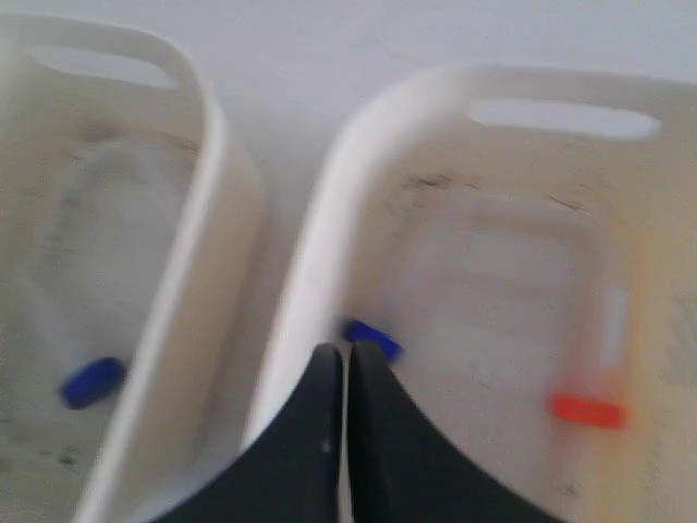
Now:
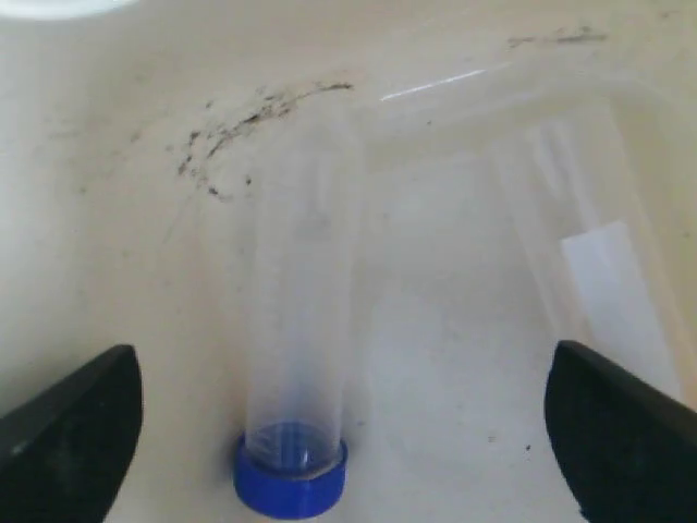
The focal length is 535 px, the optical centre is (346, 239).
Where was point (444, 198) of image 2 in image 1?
[411, 239]
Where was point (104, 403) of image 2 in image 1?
on the gripper
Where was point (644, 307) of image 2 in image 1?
[492, 297]
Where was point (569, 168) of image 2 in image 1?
[465, 233]
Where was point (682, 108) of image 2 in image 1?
[509, 215]
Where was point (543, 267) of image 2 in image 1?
[451, 275]
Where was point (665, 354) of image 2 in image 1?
[500, 319]
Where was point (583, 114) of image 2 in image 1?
[471, 212]
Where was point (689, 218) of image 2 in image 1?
[511, 260]
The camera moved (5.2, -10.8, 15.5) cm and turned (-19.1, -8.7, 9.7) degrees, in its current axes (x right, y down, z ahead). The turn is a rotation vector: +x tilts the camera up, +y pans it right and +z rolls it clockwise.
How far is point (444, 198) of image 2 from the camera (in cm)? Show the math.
Match in image 1: (411, 239)
Lens distortion: small
Corrected for the turn = (411, 239) rotated by (19.1, 8.7, -9.7) degrees = (486, 31)
Disparity in y = 31 - 198 = -167 px
Pixels from centre = 31 - 239 = -208 px
Depth = (focal length · move down - pixels from centre · move ahead) / disparity = (535 · (-10.8) - (-208) · 15.5) / (-167) = (-5778 - (-3224)) / (-167) = -2554 / (-167) = 15.3 cm
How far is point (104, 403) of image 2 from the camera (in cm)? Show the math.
Match in image 1: it moves with the camera, so can't triangulate
Depth ≈ 10.3 cm
